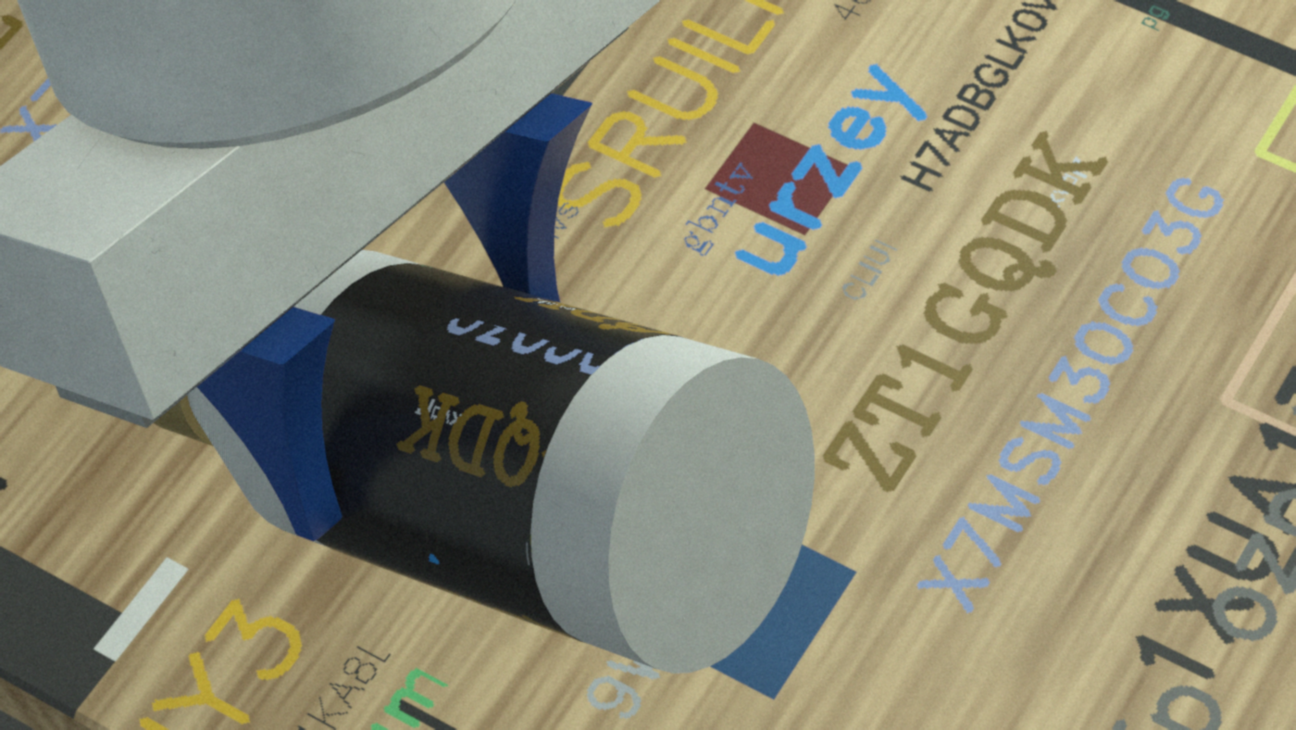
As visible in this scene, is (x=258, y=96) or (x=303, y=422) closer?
(x=258, y=96)

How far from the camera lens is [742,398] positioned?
44.1cm

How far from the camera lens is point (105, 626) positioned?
861mm

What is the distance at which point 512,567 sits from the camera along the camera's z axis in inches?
17.30

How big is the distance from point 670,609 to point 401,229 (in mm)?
514

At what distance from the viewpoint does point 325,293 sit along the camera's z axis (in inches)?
18.55

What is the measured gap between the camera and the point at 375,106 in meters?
0.41

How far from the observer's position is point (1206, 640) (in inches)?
33.49

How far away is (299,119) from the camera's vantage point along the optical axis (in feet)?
1.32

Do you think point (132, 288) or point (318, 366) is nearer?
point (132, 288)

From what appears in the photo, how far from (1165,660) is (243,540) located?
0.884 ft

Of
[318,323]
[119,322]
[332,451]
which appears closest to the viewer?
[119,322]

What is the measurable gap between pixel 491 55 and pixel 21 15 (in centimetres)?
58.5

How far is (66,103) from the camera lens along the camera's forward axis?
0.42 meters

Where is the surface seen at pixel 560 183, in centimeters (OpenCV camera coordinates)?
(-1.4, -2.9, 47.4)

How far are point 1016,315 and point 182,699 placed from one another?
10.95 inches

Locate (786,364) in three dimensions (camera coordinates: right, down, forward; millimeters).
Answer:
(42, 0, 908)

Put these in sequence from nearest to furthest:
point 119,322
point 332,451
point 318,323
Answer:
point 119,322, point 318,323, point 332,451

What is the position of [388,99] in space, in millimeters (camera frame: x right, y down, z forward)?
(-35, -36, 407)

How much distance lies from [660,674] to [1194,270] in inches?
8.54

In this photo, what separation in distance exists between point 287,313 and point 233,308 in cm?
1.9

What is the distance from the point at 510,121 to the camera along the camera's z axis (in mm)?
450
